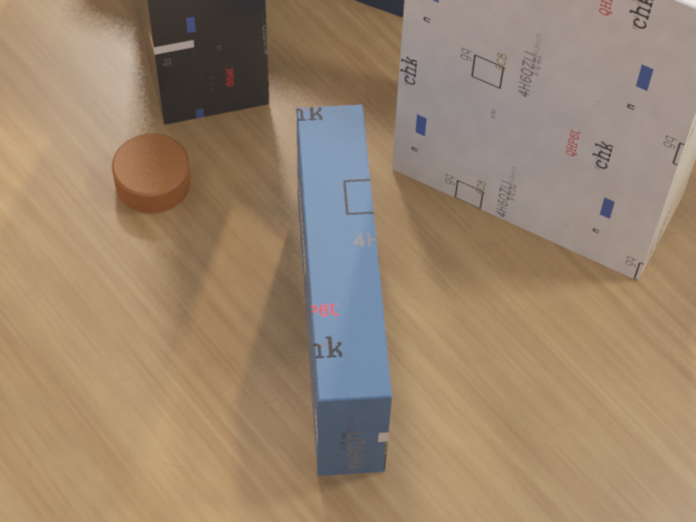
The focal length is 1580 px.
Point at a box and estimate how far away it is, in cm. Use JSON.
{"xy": [342, 292], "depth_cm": 78.0}
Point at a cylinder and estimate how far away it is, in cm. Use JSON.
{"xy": [151, 173], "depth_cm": 89.7}
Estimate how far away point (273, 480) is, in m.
0.82
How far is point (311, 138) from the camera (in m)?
0.83
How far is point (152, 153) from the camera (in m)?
0.90
